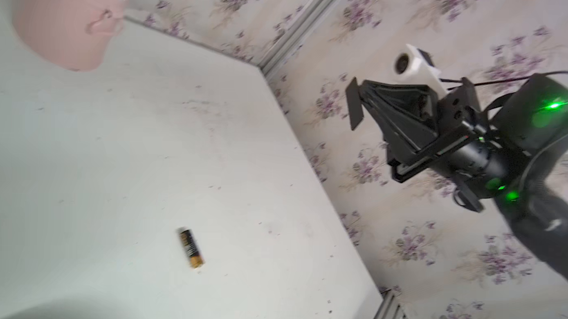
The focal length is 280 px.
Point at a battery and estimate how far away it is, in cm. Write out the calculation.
Location: (191, 249)
Edge pixels: (182, 228), (199, 267)
Apparent size = sqrt((199 - 182)^2 + (267 - 228)^2) = 43 px
True size: about 5.5 cm
Depth = focal length * true size / apparent size = 280 * 5.5 / 43 = 35.8 cm
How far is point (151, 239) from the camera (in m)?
0.347
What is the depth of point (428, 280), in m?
0.752
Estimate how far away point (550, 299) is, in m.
0.628
